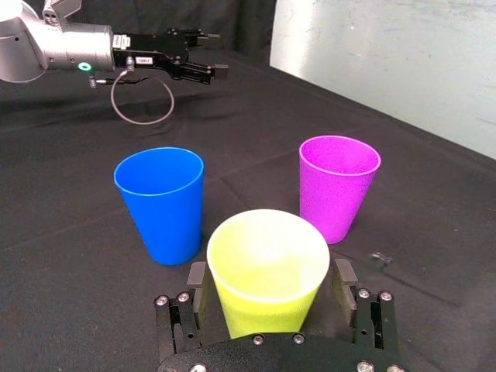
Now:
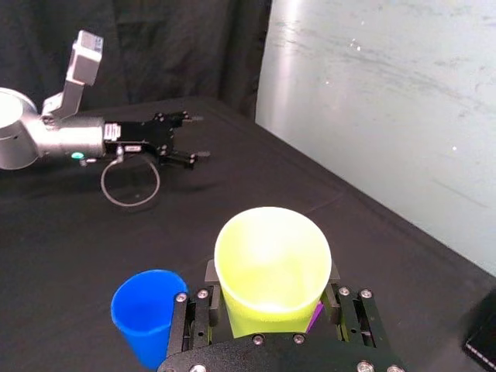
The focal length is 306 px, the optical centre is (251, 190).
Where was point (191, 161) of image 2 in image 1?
[208, 72]
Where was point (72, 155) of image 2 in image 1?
[79, 65]
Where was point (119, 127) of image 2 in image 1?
[129, 38]
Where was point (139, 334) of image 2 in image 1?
[145, 196]
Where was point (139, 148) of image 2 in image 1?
[151, 60]
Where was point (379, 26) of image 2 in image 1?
out of view
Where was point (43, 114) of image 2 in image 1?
[45, 11]
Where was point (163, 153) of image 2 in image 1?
[176, 62]
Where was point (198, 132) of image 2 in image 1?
hidden
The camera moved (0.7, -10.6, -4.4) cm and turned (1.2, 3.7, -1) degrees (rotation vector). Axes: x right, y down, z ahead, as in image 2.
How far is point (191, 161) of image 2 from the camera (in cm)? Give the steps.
Match in image 1: (208, 72)
Lens distortion: small
With the camera's turn undone = (208, 72) rotated by (-1.2, -3.7, 1) degrees = (190, 77)
Parallax in y = 77 - 161 = -84 px
Pixels from centre = 77 - 190 = -113 px
Depth = (focal length * move down - pixels from centre * move ahead) / parallax = (306 * (-10.6) - (-113) * (-4.4)) / (-84) = (-3243.6 - 497.2) / (-84) = -3740.8 / (-84) = 44.5 cm
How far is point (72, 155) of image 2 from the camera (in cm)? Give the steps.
Match in image 1: (79, 65)
Lens distortion: small
With the camera's turn undone = (79, 65) rotated by (-1.2, -3.7, 1) degrees = (56, 64)
Parallax in y = 64 - 155 = -91 px
Pixels from centre = 64 - 190 = -126 px
Depth = (focal length * move down - pixels from centre * move ahead) / parallax = (306 * (-10.6) - (-126) * (-4.4)) / (-91) = (-3243.6 - 554.4) / (-91) = -3798 / (-91) = 41.7 cm
